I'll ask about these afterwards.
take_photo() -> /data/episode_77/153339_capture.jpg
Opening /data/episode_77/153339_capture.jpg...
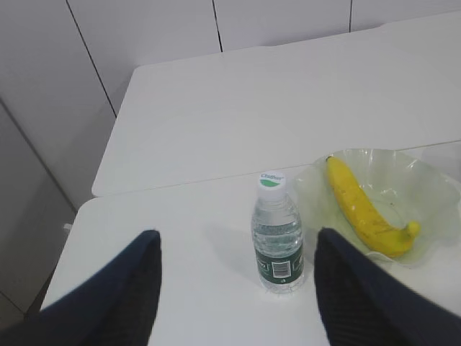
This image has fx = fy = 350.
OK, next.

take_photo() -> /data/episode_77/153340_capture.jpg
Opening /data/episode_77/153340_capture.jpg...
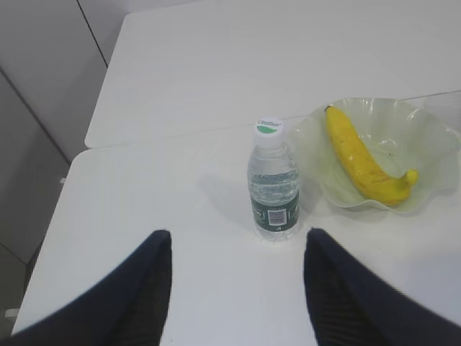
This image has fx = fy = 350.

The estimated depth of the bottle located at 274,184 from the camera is 380 mm.
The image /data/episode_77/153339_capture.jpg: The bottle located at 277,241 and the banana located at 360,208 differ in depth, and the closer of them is the bottle.
